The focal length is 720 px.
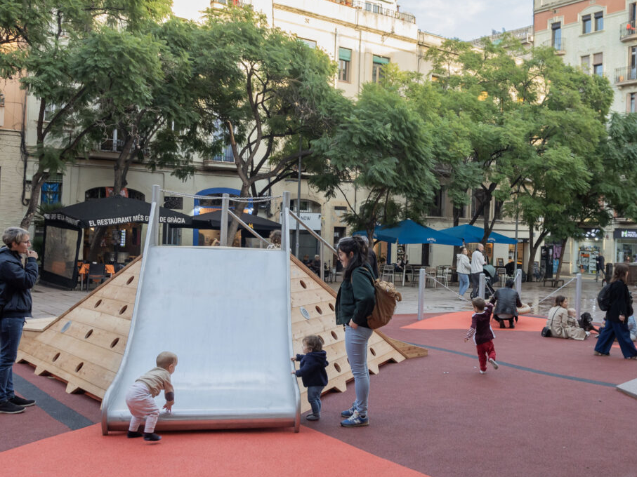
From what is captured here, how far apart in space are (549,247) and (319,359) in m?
36.9

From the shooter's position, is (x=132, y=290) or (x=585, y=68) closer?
(x=132, y=290)

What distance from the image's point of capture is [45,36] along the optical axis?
74.8ft

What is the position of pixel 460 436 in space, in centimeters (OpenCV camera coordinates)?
(143, 199, 720)

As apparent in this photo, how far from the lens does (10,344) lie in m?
8.04

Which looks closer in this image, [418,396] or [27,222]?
[418,396]

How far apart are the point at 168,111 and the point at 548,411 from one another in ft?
62.9

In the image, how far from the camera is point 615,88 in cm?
4501

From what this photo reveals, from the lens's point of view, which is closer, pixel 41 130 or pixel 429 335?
pixel 429 335

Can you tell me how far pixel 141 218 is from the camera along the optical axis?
23.2 meters

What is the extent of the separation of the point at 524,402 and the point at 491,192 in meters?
23.7

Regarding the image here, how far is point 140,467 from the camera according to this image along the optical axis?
6231mm

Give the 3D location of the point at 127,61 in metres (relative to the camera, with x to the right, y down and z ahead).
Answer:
(-5.48, -5.15, 21.65)

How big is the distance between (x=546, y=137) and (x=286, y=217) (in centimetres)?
2221

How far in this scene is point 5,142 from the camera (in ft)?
97.3

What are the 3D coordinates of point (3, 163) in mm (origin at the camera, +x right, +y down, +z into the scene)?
(-12067, -2945, 29600)

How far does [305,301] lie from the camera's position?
10323 millimetres

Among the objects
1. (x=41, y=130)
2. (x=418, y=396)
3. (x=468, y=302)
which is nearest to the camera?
(x=418, y=396)

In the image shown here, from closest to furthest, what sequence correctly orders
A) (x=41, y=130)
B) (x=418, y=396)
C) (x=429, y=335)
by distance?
(x=418, y=396) → (x=429, y=335) → (x=41, y=130)

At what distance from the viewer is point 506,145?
28448 mm

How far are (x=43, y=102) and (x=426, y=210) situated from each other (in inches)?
577

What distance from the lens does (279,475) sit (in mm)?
6009

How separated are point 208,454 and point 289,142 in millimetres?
24219
